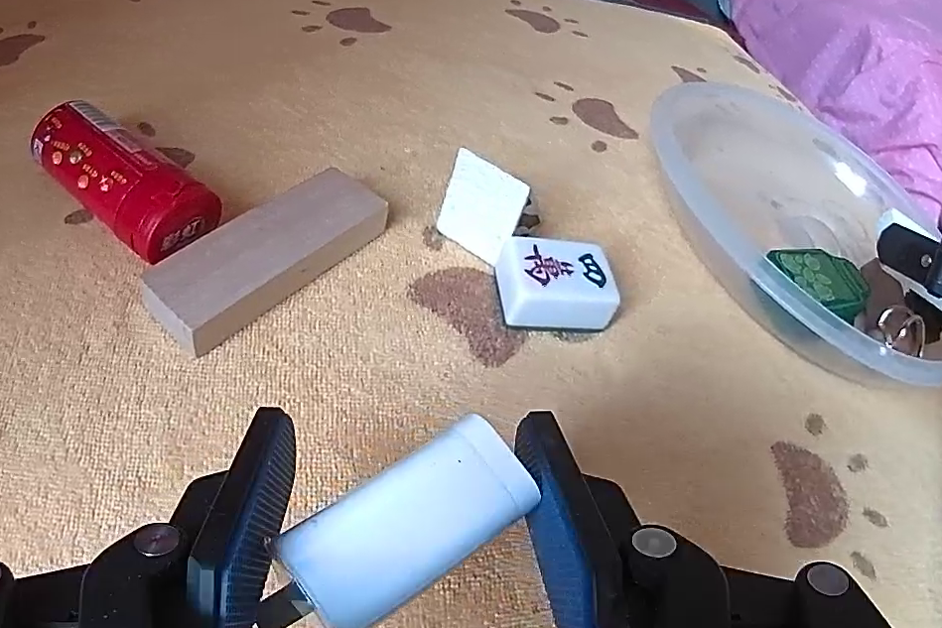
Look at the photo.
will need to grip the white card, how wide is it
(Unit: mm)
About 30 mm
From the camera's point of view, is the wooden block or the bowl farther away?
The bowl
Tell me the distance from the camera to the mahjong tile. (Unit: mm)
About 201 mm
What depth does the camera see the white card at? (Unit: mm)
About 214 mm
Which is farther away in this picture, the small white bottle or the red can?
The red can
